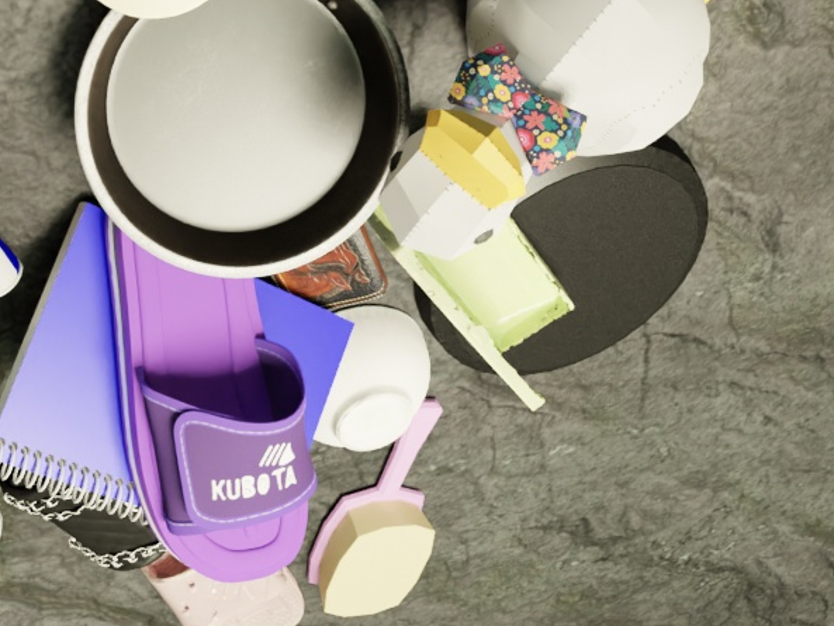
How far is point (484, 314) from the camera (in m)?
0.80
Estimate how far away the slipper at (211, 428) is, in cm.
77.4
